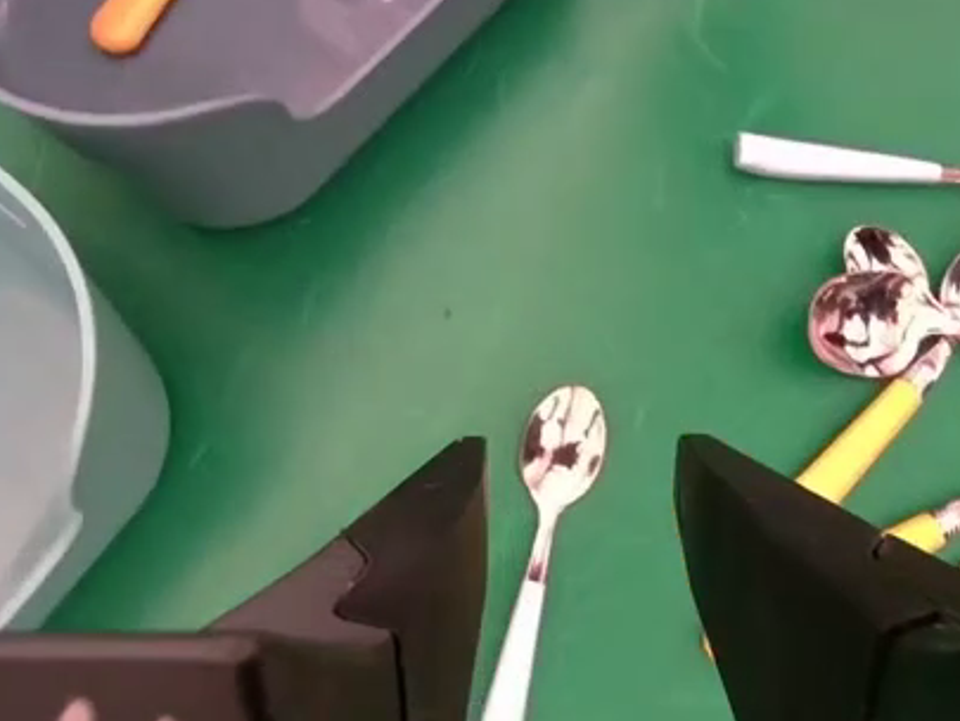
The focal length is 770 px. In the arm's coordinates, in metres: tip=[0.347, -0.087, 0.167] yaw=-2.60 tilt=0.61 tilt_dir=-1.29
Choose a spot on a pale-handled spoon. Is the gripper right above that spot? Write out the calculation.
Pale-handled spoon: at (548, 503)
Where the gripper would land: (456, 506)
Error right in the image ≈ 0.033 m
Error up in the image ≈ 0.000 m
Image right, in the arm's axes = (cos(yaw), sin(yaw)) = (cos(-2.60), sin(-2.60)) = (-0.857, -0.516)
Image up, in the arm's axes = (-sin(yaw), cos(yaw)) = (0.516, -0.857)
Move = error right * image right + error up * image up = 0.033 * (-0.857, -0.516) + 0.000 * (0.516, -0.857) = (-0.028, -0.017) m
Target = tip + move = (0.347, -0.087) + (-0.028, -0.017) = (0.319, -0.104) m
Distance to move = sqrt((-0.028)^2 + (-0.017)^2) = 0.033 m
Lined up (within 0.02 m)? 0.033 >= 0.02, so no
